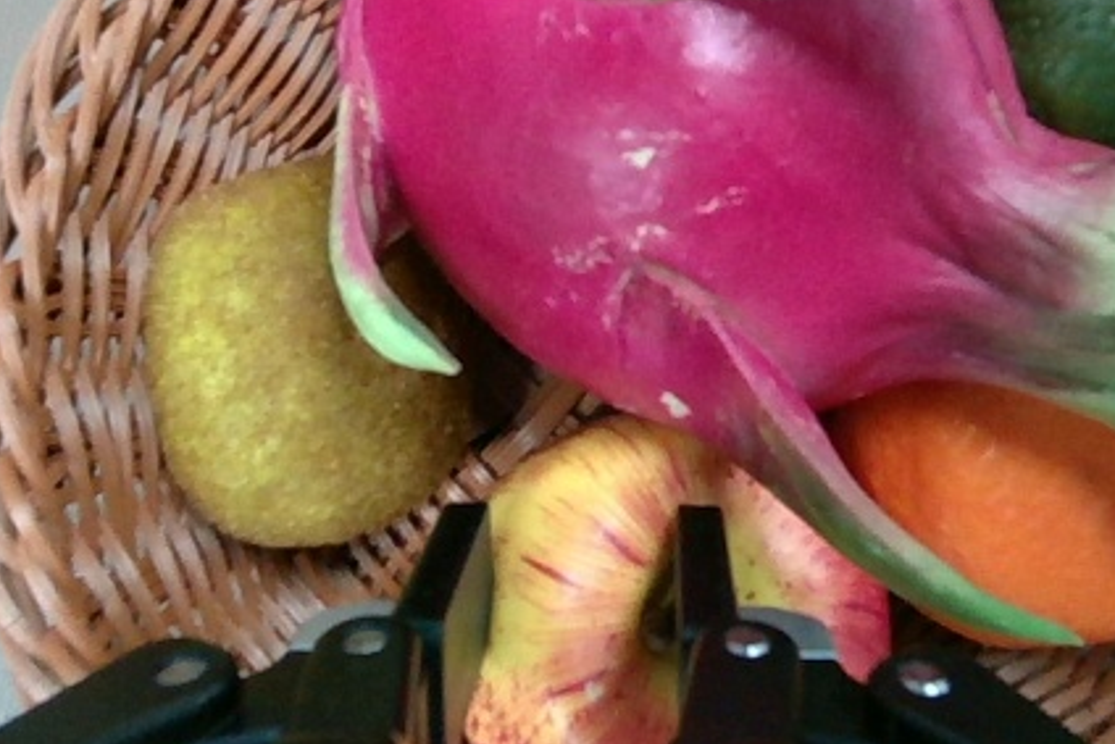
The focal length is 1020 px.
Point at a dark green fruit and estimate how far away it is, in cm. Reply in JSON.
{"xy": [1111, 14], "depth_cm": 17.5}
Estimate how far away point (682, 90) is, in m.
0.128
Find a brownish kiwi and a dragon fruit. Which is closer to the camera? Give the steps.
Brownish kiwi: pixel (282, 382), depth ≈ 16.1 cm
Dragon fruit: pixel (690, 161), depth ≈ 13.0 cm
Comparison: 13.0 < 16.1
Answer: dragon fruit
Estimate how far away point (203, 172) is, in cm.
19.4
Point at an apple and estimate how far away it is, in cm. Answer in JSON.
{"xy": [587, 590], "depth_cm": 15.0}
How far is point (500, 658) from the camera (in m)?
0.149
